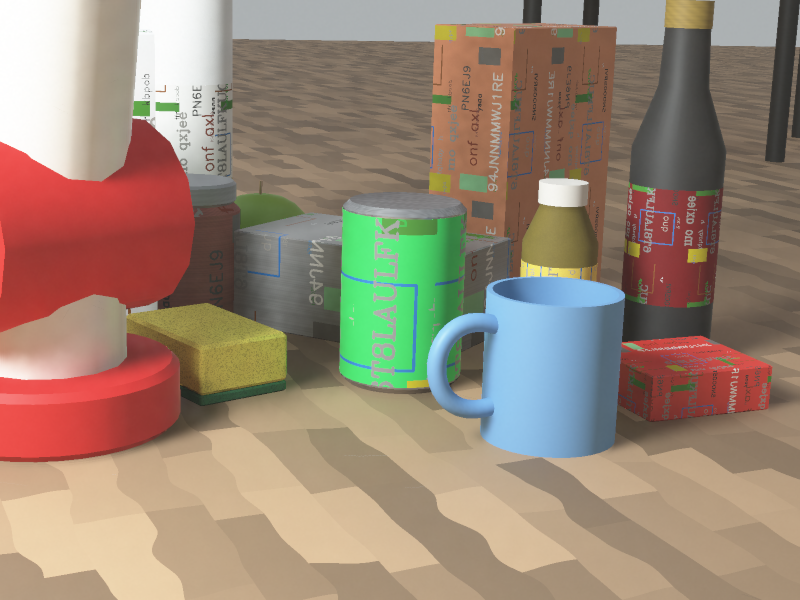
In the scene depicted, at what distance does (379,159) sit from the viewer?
1840 mm

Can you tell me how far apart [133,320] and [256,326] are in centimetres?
7.6

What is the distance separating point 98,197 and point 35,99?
0.06 metres

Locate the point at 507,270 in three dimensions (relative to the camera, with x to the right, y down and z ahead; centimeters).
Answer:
(7.5, -2.0, 92.9)

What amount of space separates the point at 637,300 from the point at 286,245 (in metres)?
0.24

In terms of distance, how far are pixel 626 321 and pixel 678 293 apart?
41mm

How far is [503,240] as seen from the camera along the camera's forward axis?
91.7 cm

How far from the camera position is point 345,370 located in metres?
0.80

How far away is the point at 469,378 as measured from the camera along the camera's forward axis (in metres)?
0.82

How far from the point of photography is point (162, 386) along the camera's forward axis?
693 millimetres

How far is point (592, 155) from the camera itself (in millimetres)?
1046

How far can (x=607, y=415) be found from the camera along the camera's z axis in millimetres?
699

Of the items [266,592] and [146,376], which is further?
[146,376]

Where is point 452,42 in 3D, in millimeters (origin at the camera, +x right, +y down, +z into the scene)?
(37, -183, 953)

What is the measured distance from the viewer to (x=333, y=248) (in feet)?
2.90

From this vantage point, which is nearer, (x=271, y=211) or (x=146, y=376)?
(x=146, y=376)

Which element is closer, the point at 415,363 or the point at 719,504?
the point at 719,504
